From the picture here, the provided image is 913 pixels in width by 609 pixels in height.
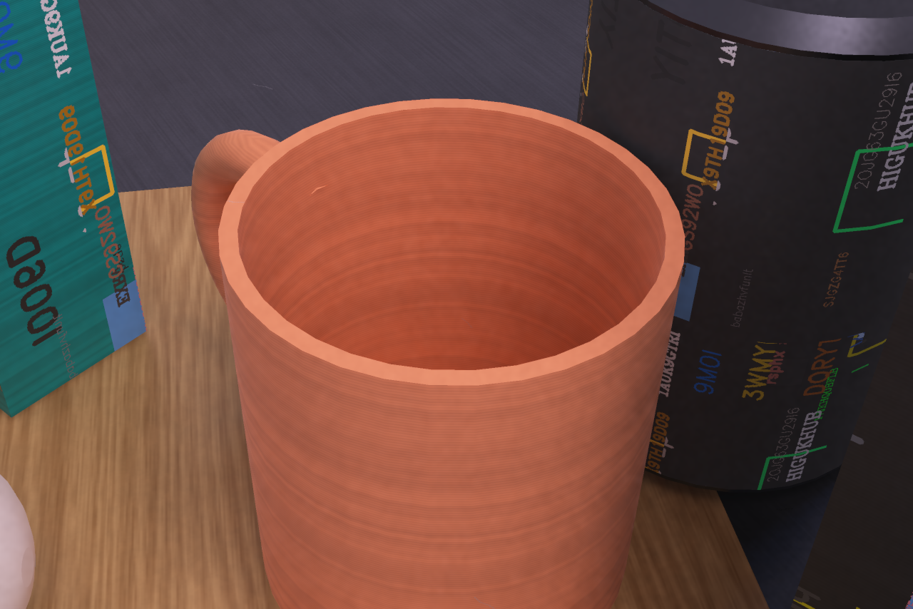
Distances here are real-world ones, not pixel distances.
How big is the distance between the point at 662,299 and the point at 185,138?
21.0 centimetres

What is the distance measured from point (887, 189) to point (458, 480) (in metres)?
0.087

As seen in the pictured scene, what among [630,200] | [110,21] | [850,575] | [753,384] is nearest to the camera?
[850,575]

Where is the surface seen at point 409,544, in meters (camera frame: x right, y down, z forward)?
(-0.007, 0.038, 0.185)

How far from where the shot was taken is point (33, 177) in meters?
0.237

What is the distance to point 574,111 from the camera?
14.28 inches

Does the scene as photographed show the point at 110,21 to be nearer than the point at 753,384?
No

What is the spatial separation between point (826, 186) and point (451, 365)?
0.310ft

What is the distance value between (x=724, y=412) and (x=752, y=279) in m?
0.034

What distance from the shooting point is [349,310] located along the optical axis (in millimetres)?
238

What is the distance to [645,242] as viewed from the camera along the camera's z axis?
201 mm

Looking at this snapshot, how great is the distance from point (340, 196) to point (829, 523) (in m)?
0.107

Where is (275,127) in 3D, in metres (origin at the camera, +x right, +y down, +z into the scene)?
(-0.054, -0.053, 0.353)

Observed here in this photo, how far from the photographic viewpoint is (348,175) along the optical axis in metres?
0.217

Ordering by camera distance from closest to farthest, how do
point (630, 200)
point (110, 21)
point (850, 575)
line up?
point (850, 575) < point (630, 200) < point (110, 21)

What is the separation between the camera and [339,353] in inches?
6.51

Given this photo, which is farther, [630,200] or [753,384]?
[753,384]

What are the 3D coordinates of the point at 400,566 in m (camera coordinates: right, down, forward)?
(-0.009, 0.042, 0.190)

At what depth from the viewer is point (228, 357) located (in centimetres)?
27.8

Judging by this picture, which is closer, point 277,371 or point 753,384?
point 277,371

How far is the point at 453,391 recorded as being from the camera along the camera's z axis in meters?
0.162

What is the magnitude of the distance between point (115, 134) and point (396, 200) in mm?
154

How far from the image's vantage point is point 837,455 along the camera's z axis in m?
0.246
